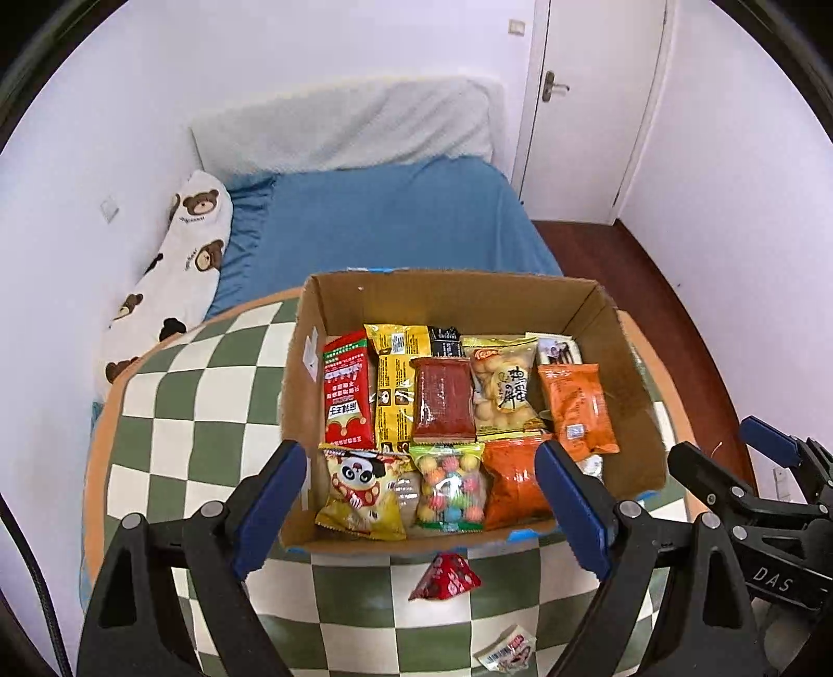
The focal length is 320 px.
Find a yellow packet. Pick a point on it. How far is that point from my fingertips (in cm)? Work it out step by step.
Where the fingertips would meet: pixel (418, 435), depth ≈ 13.1 cm
Yellow packet: pixel (391, 339), depth ≈ 35.0 cm
Forward = object depth - fingertip depth = 35.0 - 13.1 = 21.9 cm
Right of the fingertips ≈ -3.0 cm
Down from the fingertips ≈ -4.8 cm
Distance = sqrt(forward^2 + right^2 + down^2) = sqrt(21.9^2 + (-3.0)^2 + (-4.8)^2) = 22.6 cm
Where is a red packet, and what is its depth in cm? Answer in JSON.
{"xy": [449, 577], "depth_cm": 24.1}
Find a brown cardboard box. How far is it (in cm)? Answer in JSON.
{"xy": [490, 304], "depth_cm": 35.4}
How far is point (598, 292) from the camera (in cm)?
33.3
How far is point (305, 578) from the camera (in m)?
0.247
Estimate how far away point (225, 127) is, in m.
1.049
